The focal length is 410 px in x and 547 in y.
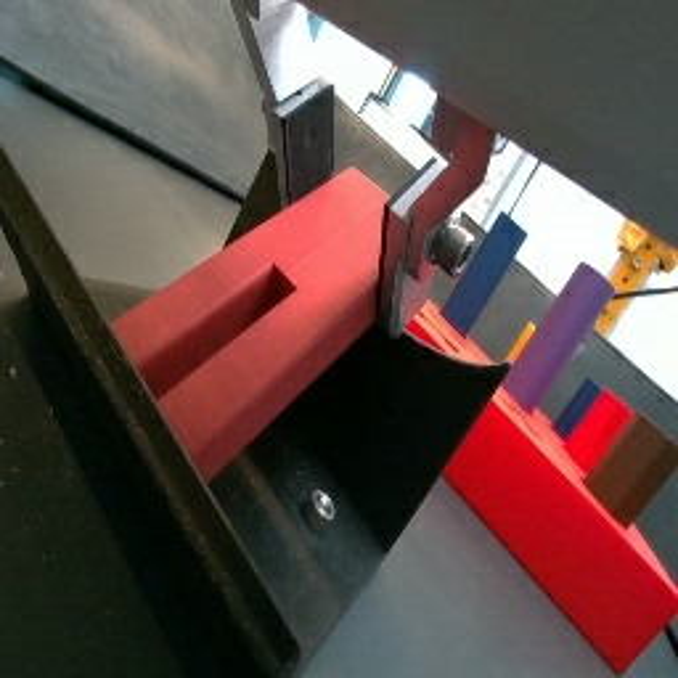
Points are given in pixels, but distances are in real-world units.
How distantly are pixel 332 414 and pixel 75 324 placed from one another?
0.100 m

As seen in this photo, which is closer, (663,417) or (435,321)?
(435,321)

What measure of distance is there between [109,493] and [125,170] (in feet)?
0.711

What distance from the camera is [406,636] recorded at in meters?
0.140

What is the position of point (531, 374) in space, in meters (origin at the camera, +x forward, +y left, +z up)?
(0.339, -0.165, -0.022)

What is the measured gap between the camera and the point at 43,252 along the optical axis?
0.284 feet

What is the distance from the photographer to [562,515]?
0.813 feet

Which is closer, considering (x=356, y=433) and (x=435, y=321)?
(x=356, y=433)

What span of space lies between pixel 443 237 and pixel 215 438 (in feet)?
0.230

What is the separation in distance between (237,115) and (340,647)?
1.326ft

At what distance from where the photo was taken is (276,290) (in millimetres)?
127

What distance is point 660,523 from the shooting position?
45.4 cm

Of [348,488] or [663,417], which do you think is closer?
[348,488]

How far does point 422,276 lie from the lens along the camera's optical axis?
11.8cm

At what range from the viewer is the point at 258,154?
45.7 cm

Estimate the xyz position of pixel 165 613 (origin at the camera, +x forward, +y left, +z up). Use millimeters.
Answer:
(91, 37, -46)

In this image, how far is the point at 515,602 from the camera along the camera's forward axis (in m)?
0.214

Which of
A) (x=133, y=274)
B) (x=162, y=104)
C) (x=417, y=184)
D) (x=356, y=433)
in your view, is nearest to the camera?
(x=417, y=184)

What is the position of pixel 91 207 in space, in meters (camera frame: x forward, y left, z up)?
(0.201, 0.118, 0.048)

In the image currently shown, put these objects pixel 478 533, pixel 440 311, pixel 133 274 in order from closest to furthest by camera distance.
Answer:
pixel 133 274
pixel 478 533
pixel 440 311

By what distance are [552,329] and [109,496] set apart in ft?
1.089

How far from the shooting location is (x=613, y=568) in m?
0.239

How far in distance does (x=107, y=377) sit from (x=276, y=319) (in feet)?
0.155
